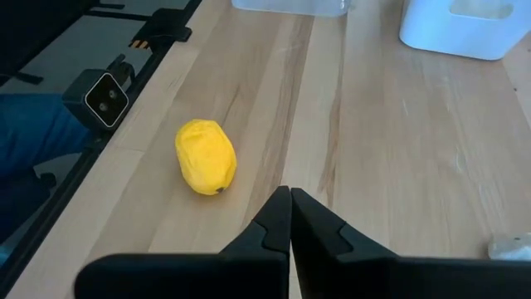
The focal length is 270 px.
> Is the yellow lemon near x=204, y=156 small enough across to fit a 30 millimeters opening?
no
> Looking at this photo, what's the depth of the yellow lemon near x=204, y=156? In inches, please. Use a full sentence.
The camera sees the yellow lemon near x=204, y=156 at a depth of 8 inches.
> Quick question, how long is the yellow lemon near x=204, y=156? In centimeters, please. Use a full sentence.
The maximum extent of the yellow lemon near x=204, y=156 is roughly 7 centimeters.
